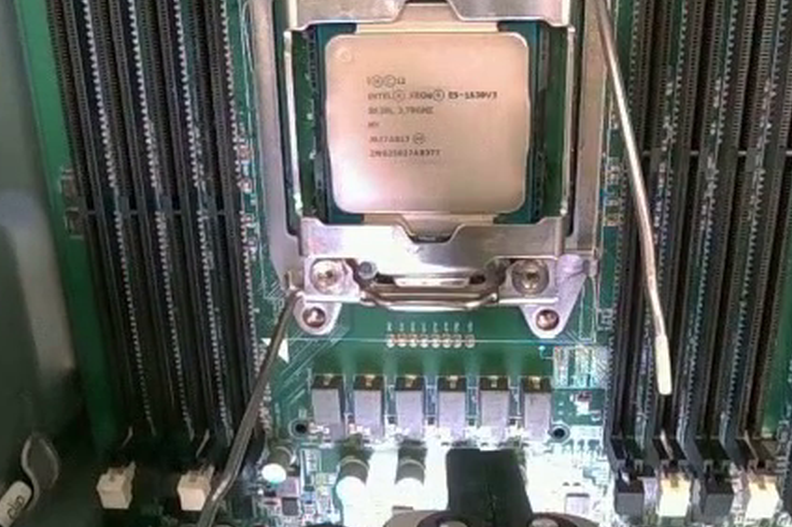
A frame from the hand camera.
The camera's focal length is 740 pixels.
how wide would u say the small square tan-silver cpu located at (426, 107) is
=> Best guess: 4.3 centimeters.
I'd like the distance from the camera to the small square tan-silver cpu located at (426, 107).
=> The small square tan-silver cpu located at (426, 107) sits about 15.3 centimeters away.
